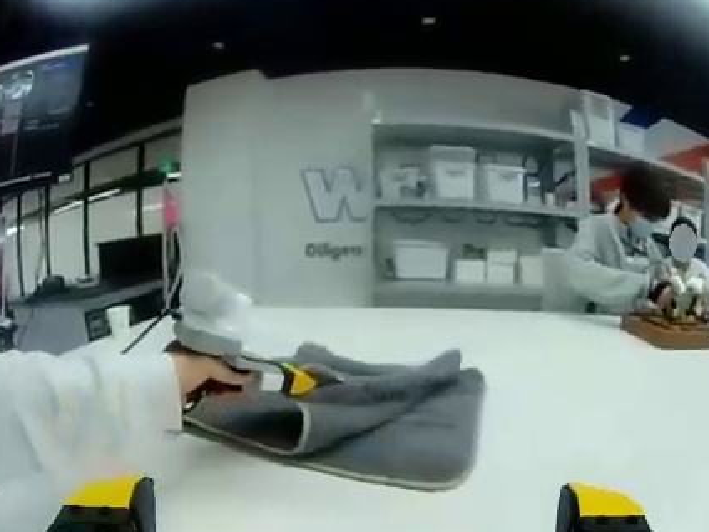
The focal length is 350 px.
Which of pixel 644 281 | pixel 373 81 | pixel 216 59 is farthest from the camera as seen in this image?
pixel 373 81

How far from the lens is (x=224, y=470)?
31.5 centimetres

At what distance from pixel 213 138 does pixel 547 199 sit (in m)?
2.769

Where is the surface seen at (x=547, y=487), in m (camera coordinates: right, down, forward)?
(0.201, 0.215, 0.268)

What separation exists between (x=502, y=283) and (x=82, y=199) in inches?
190.46

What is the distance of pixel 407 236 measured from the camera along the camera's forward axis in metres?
2.864

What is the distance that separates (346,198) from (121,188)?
9.180ft

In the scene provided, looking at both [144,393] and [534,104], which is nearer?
[144,393]

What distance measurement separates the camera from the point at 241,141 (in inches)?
110.55

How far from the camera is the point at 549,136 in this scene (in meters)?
2.101

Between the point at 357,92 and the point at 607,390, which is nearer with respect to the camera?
the point at 607,390

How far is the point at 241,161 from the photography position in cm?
281.9

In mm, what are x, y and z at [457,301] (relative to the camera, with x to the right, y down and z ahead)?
(797, 264, 2658)

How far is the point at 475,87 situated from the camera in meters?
2.728

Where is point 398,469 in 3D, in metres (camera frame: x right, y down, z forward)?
(0.048, 0.207, 0.320)

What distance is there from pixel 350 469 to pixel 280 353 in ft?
1.450

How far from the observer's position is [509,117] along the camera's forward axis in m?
2.708

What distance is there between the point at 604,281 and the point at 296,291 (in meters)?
2.381

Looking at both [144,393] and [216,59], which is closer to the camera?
[144,393]

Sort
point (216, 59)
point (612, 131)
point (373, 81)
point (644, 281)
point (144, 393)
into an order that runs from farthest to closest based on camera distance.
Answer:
point (373, 81) → point (216, 59) → point (612, 131) → point (644, 281) → point (144, 393)

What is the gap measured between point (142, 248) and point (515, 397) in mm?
3419

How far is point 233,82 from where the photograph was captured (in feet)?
9.079

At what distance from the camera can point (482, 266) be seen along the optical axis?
2482 mm
